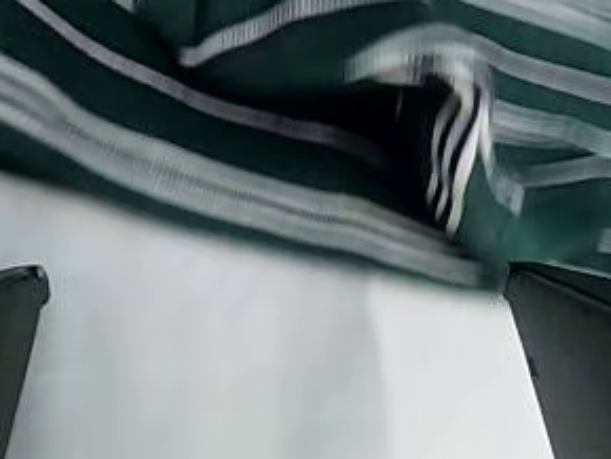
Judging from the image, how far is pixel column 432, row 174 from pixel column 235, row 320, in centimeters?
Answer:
The Euclidean distance from pixel column 432, row 174 to pixel column 235, row 320 measures 5.6 cm.
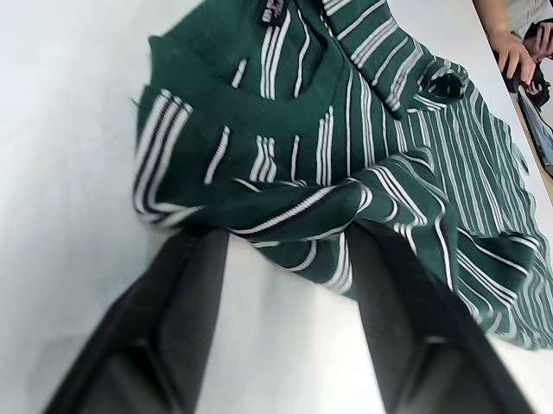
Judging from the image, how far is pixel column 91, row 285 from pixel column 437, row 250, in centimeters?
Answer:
The Euclidean distance from pixel column 91, row 285 to pixel column 437, row 250 measures 16.2 cm.
